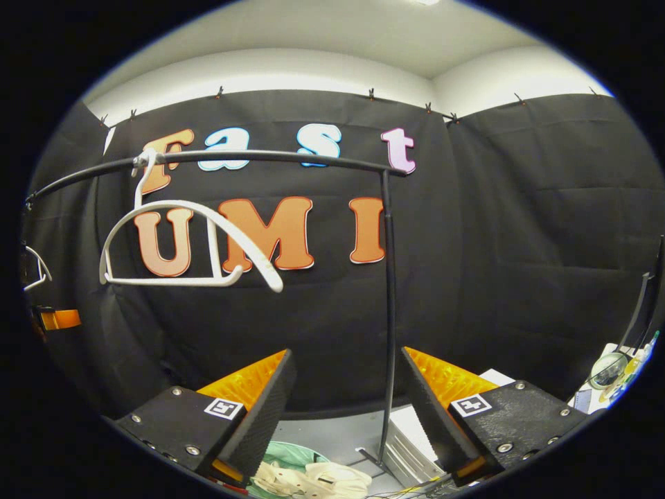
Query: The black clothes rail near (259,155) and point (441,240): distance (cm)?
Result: About 101.2 cm.
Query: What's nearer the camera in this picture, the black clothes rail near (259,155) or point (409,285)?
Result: The black clothes rail near (259,155).
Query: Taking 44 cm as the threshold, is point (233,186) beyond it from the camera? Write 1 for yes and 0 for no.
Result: 1
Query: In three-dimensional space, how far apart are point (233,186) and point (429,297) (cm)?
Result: About 109.0 cm.
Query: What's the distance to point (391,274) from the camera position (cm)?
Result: About 41.1 cm.
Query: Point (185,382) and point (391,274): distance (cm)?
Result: About 121.5 cm.
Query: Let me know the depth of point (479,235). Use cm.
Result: About 99.2 cm.
